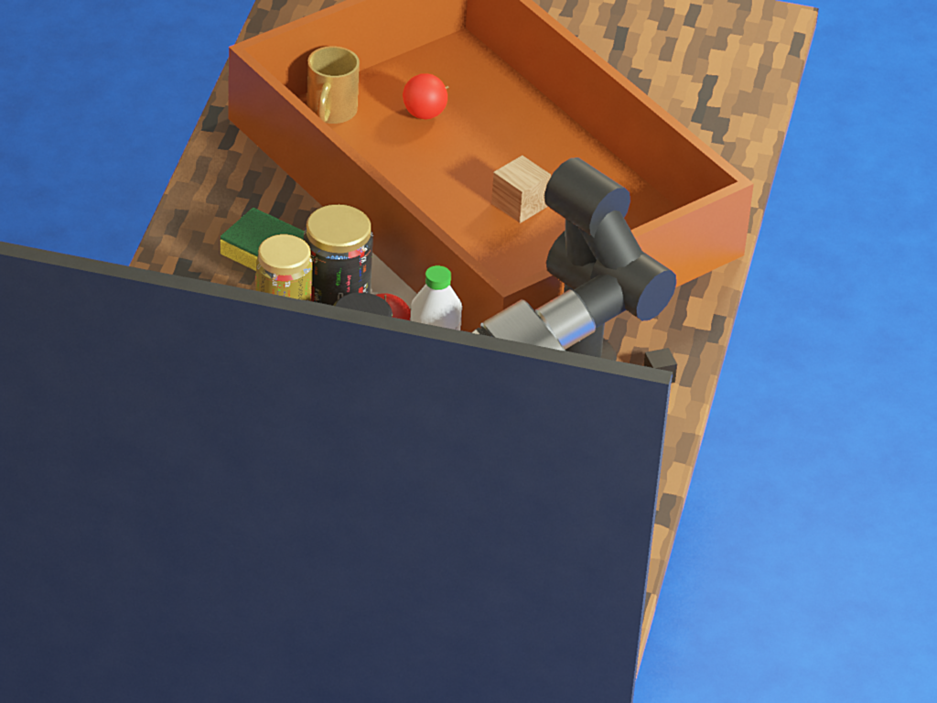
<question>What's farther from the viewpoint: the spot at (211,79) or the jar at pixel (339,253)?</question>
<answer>The spot at (211,79)</answer>
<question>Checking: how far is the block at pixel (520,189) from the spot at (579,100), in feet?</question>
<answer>0.7 feet</answer>
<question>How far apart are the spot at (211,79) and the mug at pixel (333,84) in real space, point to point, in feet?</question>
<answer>3.8 feet</answer>
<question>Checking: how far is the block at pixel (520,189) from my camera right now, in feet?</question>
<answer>15.4 feet</answer>
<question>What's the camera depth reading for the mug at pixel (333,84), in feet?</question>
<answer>15.8 feet</answer>
